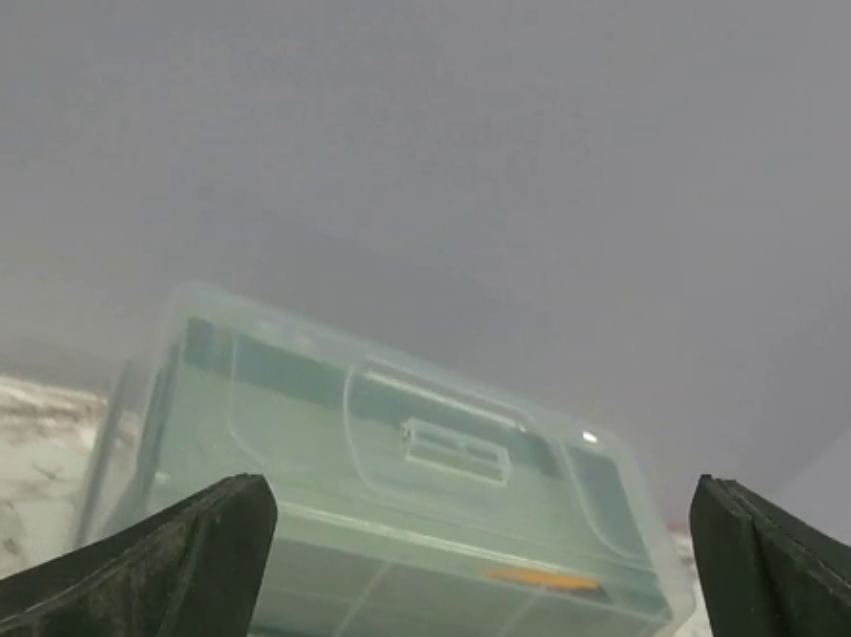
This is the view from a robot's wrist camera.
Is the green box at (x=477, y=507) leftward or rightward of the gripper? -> left
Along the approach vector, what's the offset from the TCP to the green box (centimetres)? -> roughly 18.7cm
